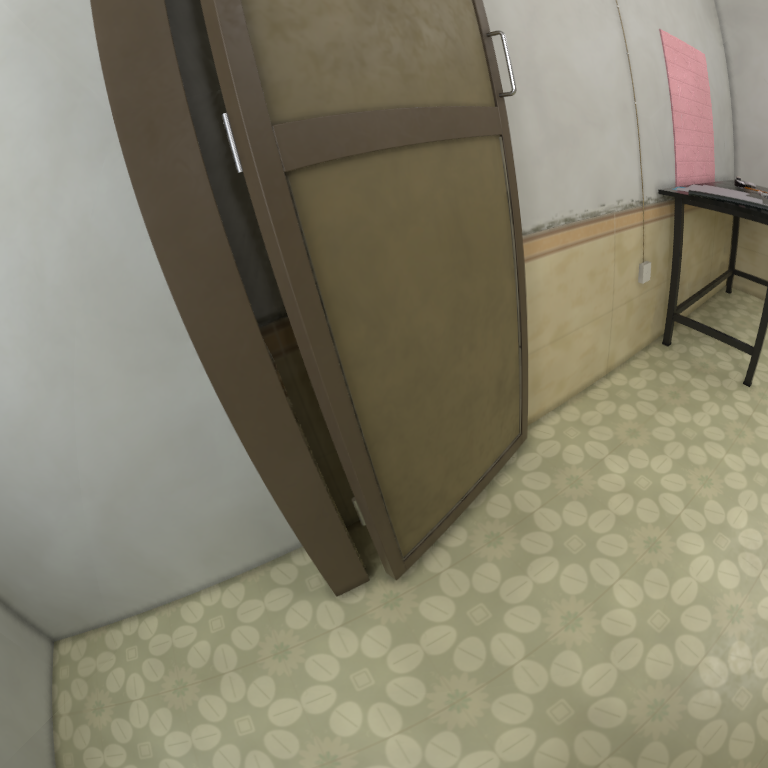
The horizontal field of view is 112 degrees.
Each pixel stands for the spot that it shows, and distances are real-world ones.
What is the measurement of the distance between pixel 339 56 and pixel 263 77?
14.3cm

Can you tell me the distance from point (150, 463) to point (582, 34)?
5.734 feet

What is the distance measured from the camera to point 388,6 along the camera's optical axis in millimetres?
469

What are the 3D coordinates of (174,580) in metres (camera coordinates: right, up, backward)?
(-0.632, -0.593, -0.972)

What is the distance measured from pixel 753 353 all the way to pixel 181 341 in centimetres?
199.4

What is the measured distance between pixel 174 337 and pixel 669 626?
4.316 ft

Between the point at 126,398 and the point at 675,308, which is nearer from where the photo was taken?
the point at 126,398

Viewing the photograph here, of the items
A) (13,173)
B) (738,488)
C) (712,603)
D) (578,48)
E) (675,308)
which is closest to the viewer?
(13,173)

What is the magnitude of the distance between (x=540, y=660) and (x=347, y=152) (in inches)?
42.65

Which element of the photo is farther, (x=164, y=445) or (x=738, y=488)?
(x=738, y=488)

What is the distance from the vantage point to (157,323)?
0.697m

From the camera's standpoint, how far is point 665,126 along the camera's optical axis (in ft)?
3.608

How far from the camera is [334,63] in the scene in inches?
17.98

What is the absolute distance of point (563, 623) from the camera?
76.3 centimetres

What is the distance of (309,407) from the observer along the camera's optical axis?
93.4 cm

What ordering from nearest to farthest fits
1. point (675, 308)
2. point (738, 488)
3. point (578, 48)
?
point (578, 48), point (738, 488), point (675, 308)

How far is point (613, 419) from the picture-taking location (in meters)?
1.287

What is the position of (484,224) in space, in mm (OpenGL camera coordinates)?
(225, 358, -816)

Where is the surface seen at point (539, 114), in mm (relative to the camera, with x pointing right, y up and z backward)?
(432, 749, -859)

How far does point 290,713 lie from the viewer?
693 millimetres

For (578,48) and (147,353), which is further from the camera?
(578,48)

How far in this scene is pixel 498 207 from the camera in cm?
83.8

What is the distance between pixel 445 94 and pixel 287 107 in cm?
36.5
